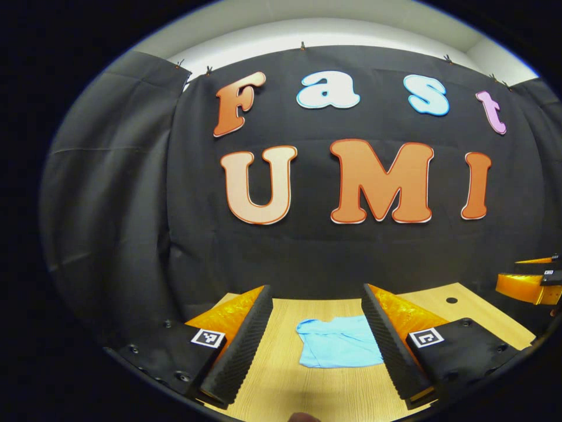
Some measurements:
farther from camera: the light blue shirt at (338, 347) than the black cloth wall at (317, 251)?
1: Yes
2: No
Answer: 2
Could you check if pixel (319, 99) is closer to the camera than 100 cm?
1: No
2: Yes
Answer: 2
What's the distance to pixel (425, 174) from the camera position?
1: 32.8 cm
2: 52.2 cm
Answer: 2
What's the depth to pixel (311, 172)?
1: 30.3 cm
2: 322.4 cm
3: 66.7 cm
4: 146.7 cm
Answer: 3
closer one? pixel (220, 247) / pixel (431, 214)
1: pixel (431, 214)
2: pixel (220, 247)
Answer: 1
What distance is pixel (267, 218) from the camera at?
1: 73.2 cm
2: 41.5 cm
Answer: 1
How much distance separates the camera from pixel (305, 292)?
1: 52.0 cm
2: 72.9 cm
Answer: 2
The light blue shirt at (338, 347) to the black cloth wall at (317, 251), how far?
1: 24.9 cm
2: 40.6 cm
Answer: 2
